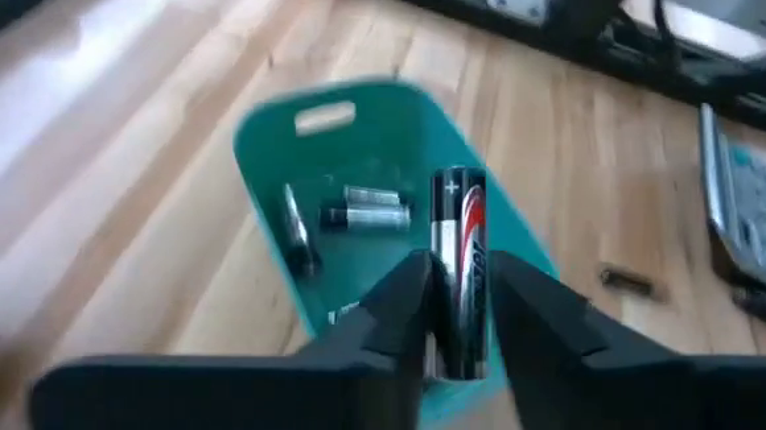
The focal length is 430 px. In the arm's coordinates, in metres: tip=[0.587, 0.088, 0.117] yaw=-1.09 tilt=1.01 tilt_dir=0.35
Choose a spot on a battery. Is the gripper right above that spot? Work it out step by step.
Battery: at (458, 184)
Spot straight below the gripper: (465, 271)
Offset right in the picture ≈ -0.006 m
Offset up in the picture ≈ 0.012 m
Picture right, in the arm's axes = (cos(yaw), sin(yaw)) = (cos(-1.09), sin(-1.09)) = (0.462, -0.887)
Picture up, in the arm's axes = (-sin(yaw), cos(yaw)) = (0.887, 0.462)
Move = offset right × picture right + offset up × picture up = -0.006 × (0.462, -0.887) + 0.012 × (0.887, 0.462) = (0.008, 0.011) m
New position = tip + move = (0.587, 0.088) + (0.008, 0.011) = (0.595, 0.099) m
Length of the move = √(0.008² + 0.011²) = 0.014 m
Lined up (within 0.02 m)? 0.014 < 0.02, so yes
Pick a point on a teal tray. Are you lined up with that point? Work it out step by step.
Teal tray: at (391, 140)
Spot straight below the gripper: (465, 271)
Offset right in the picture ≈ -0.014 m
Offset up in the picture ≈ 0.125 m
Picture right, in the arm's axes = (cos(yaw), sin(yaw)) = (cos(-1.09), sin(-1.09)) = (0.462, -0.887)
Picture up, in the arm's axes = (-sin(yaw), cos(yaw)) = (0.887, 0.462)
Move = offset right × picture right + offset up × picture up = -0.014 × (0.462, -0.887) + 0.125 × (0.887, 0.462) = (0.104, 0.070) m
New position = tip + move = (0.587, 0.088) + (0.104, 0.070) = (0.691, 0.158) m
Length of the move = √(0.104² + 0.070²) = 0.125 m
Lined up (within 0.02 m)? 0.125 ≥ 0.02, so no
